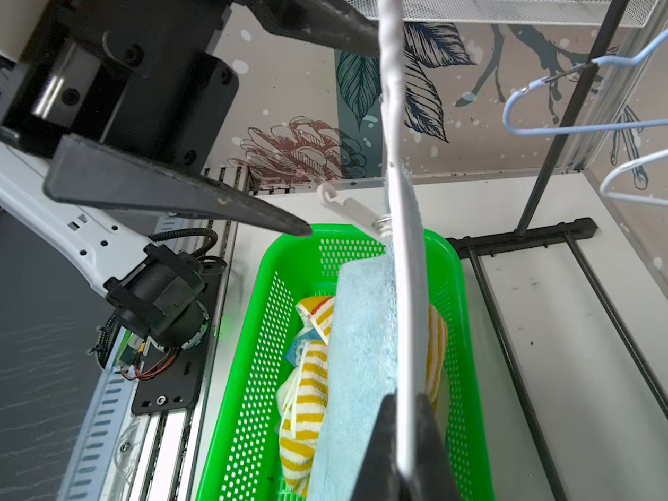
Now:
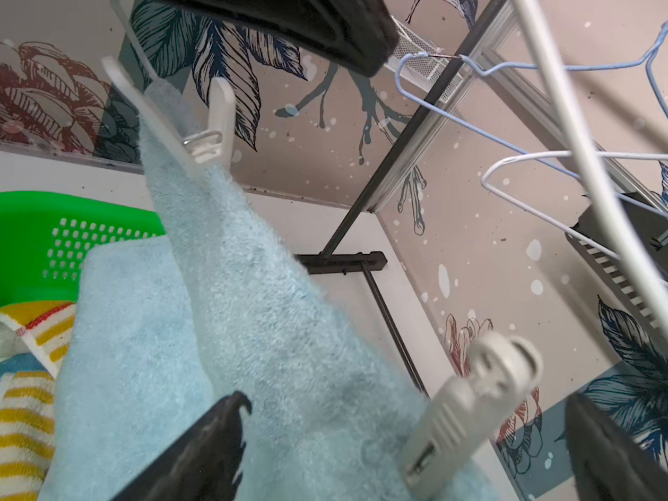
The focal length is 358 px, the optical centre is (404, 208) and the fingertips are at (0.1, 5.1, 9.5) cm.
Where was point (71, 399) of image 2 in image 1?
[329, 365]
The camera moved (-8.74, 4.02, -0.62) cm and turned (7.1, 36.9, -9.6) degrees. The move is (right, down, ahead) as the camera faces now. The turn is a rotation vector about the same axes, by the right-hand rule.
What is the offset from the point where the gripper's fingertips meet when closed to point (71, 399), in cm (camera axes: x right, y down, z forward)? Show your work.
Match in image 1: (329, 365)
Lens distortion: small
Corrected for the turn = (329, 365) rotated by (-7.1, -36.9, 9.6) degrees = (-89, 479)
Shift in x = -89 - 71 = -160 px
Pixels from centre = -89 - 404 = -493 px
Depth = (focal length * move right - pixels from centre * move ahead) / shift = (358 * (-8.74) - (-493) * (-0.62)) / (-160) = (-3128.92 - 305.66) / (-160) = -3434.58 / (-160) = 21.5 cm
Right of the camera ~ -20.1 cm
Down from the camera ~ 10.8 cm
Offset = (right, down, depth) - fingertips = (-20.1, 10.8, 21.5) - (0.1, 5.1, 9.5) = (-20.2, 5.7, 12.0) cm
Between the fingers? no
